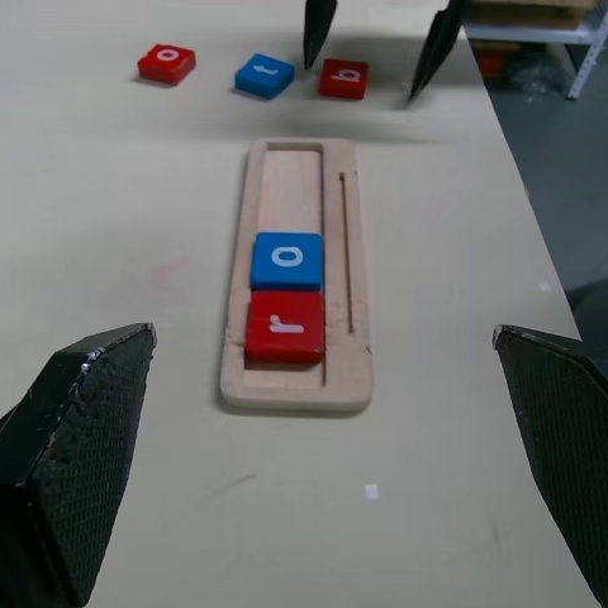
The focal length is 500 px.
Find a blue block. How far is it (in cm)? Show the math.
Pixel: (286, 260)
Opposite edges: (252, 260), (322, 260)
Size in pixels = 322 - 252 = 70 px
Real size ≈ 3.1 cm
Distance = focal length × real size / size in pixels = 500 × 3.1 / 70 = 22.1 cm
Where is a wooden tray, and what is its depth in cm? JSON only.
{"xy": [300, 189], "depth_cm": 26.1}
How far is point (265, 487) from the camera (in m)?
0.170
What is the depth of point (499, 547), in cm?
15.7
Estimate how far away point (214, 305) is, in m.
0.217
